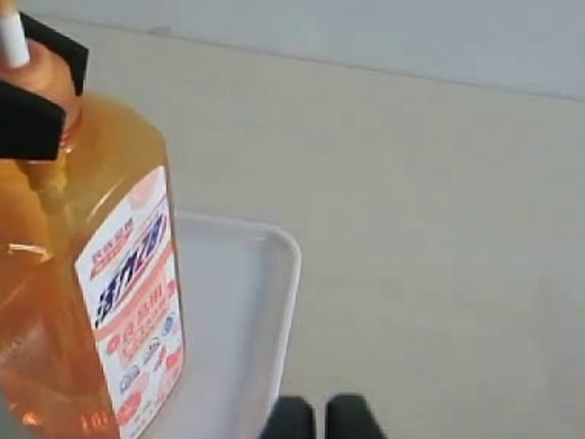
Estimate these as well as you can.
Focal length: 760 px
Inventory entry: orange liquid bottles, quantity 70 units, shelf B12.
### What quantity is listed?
70 units

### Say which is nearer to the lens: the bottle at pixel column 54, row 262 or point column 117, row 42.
the bottle at pixel column 54, row 262

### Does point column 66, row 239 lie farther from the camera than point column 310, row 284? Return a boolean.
false

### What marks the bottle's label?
The white label has red and dark blue printed lettering.

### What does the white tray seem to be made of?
Smooth plastic

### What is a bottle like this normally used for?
It is used to hold and pour out a liquid.

